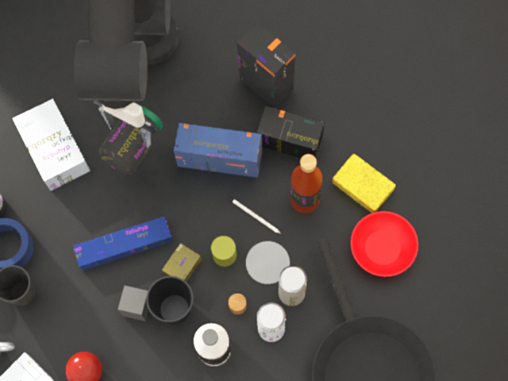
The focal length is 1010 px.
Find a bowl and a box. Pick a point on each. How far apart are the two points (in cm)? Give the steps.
Bowl: pixel (384, 244), depth ≈ 207.4 cm
Box: pixel (182, 263), depth ≈ 204.1 cm
Difference across the image ≈ 41.3 cm
Depth difference = 207.4 - 204.1 = 3.3 cm
Distance = √(difference across the image² + depth difference²) = √(41.3² + 3.3²) = 41.4 cm
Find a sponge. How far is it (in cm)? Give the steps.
Location: (363, 183)
Opposite edges: (341, 167), (385, 200)
Span in the image = √((385 - 341)² + (200 - 167)²) = 55 px
Real span ≈ 11.3 cm
Distance from the camera = focal length · real span / span in the image = 1010 · 11.3 / 55 = 207.5 cm
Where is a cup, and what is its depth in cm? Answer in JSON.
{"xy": [170, 300], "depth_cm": 204.6}
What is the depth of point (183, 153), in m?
2.05
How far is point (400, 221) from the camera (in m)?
2.06
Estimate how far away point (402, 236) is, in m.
2.07
